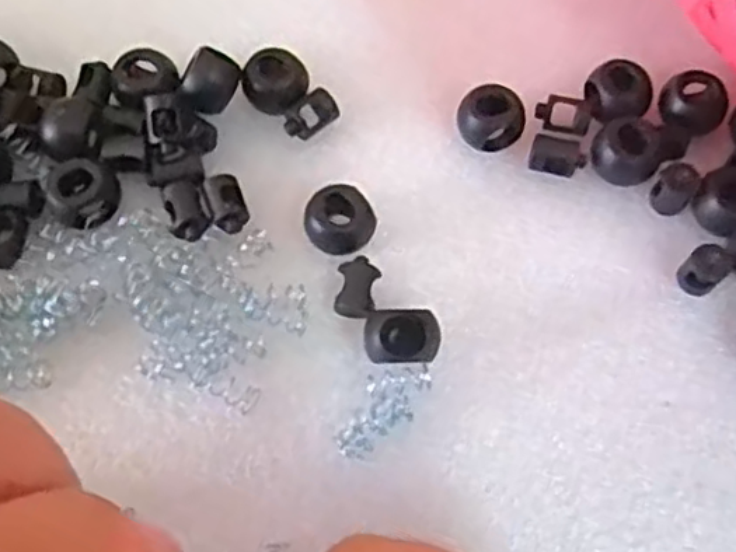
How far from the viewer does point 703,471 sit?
190 mm

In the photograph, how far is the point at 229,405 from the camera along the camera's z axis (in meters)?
0.200

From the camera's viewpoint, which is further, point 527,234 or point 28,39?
point 28,39

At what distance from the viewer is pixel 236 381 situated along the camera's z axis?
0.201 m

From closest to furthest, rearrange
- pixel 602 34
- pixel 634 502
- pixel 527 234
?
pixel 634 502, pixel 527 234, pixel 602 34

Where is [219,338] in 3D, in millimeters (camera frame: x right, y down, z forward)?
(-36, 15, 204)

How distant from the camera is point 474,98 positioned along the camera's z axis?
22.2 cm

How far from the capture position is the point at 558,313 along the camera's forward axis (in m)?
0.208

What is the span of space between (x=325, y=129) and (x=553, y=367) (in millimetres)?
89

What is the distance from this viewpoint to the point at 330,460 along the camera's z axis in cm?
19.5

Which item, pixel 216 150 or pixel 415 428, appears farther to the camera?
pixel 216 150

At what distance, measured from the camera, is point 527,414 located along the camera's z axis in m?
0.198

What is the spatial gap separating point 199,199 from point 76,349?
0.047 metres

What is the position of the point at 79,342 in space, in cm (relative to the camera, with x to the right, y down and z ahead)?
(-6.9, 1.6, 20.4)

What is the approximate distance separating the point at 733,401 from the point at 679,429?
1.6cm

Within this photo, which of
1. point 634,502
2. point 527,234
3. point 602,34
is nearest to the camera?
point 634,502

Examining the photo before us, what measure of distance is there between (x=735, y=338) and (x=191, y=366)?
0.134m

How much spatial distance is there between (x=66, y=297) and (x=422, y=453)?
0.307ft

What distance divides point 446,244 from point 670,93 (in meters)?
0.075

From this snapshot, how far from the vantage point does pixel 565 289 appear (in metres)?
0.210

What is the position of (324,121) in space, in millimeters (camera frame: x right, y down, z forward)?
(-12, -42, 230)

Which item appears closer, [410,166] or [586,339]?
[586,339]

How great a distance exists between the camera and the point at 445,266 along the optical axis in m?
0.212
